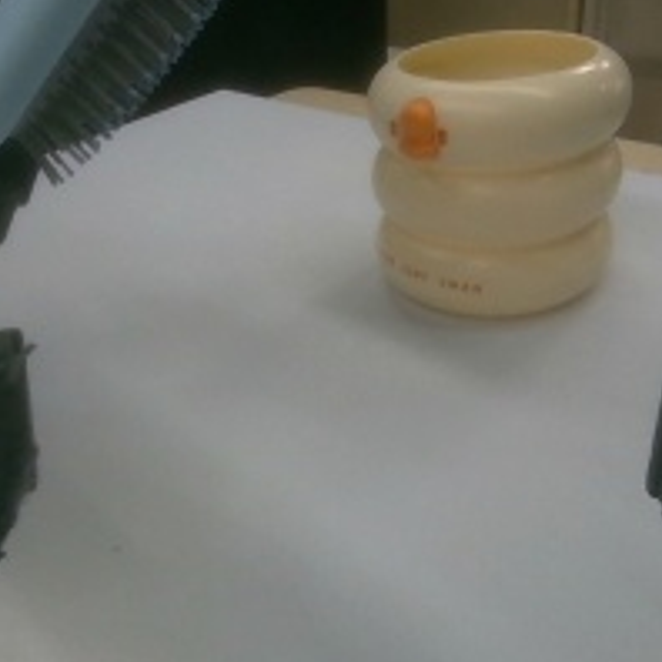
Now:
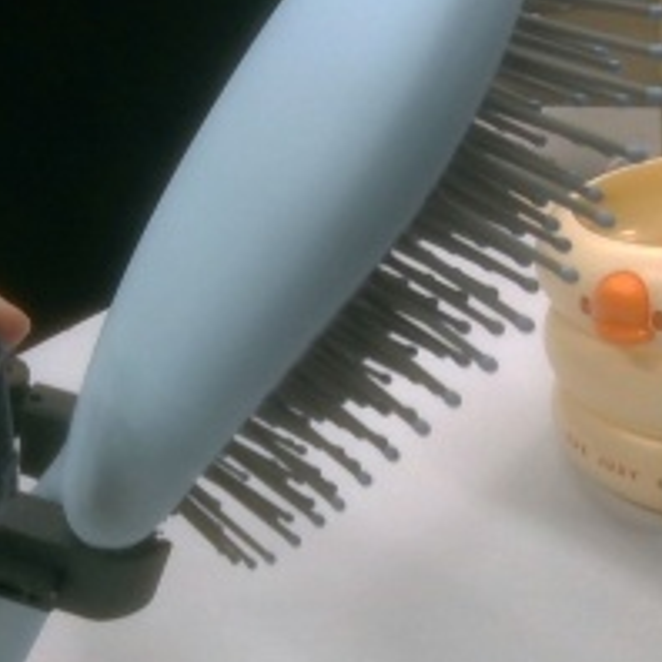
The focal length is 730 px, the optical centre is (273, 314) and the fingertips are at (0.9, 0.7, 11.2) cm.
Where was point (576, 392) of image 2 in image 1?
[392, 217]
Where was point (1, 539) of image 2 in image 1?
out of view
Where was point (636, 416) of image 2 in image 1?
[427, 227]
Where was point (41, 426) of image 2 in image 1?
out of view
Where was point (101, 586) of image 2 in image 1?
out of view
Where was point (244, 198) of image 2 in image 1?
out of view
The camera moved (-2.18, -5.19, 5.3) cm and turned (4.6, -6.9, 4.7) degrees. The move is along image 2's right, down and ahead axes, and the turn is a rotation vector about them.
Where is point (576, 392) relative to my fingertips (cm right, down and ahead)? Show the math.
Same point in image 1: (392, 217)
Lens distortion: small
Corrected for the turn = (392, 217) rotated by (-4.6, 6.9, -4.7) degrees = (477, 261)
Parallax in y = 261 − 392 = -131 px
Pixels from centre = 261 − 314 = -53 px
Depth = (focal length × move down − pixels from centre × move ahead) ÷ parallax = (730 × (-5.19) − (-53) × 5.3) ÷ (-131) = (-3788.7 − (-280.9)) ÷ (-131) = -3507.8 ÷ (-131) = 26.8 cm
Right of the camera = (x − centre x) × depth ÷ focal length = (576 − 273) × 26.8 ÷ 730 = 11.1 cm
Down from the camera = (y − centre y) × depth ÷ focal length = (392 − 314) × 26.8 ÷ 730 = 2.9 cm
Offset = (right, down, depth) − fingertips = (11.1, 2.9, 26.8) − (0.9, 0.7, 11.2) = (10.2, 2.2, 15.6) cm
Between the fingers? no
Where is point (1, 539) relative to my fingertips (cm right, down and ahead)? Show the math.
Same point in image 1: out of view, so can't triangulate
Depth ≈ 13.3 cm
Right of the camera = (x − centre x) × depth ÷ focal length = (1 − 273) × 13.3 ÷ 730 = -5.0 cm
Down from the camera = (y − centre y) × depth ÷ focal length = (539 − 314) × 13.3 ÷ 730 = 4.1 cm
Offset = (right, down, depth) − fingertips = (-5.0, 4.1, 13.3) − (0.9, 0.7, 11.2) = (-5.9, 3.4, 2.1) cm
Between the fingers? no
